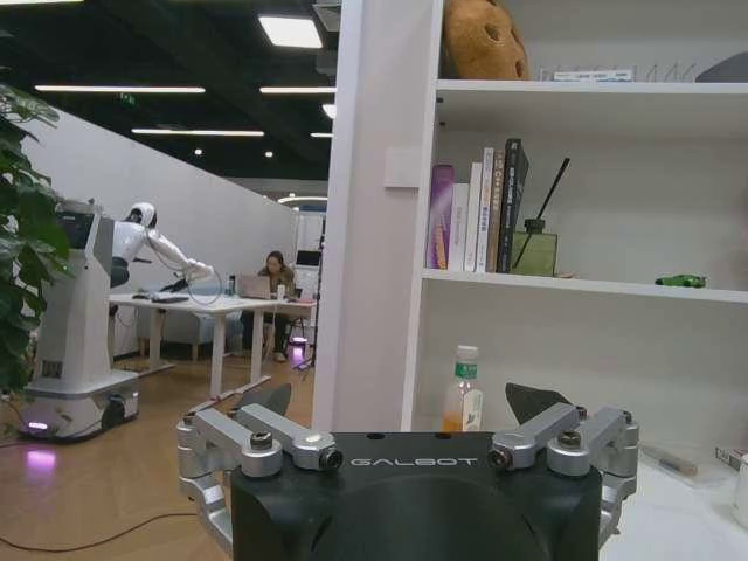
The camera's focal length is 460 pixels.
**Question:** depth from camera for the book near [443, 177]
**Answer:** around 89.0 cm

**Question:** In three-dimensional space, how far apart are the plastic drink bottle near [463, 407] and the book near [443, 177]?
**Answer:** around 43.8 cm

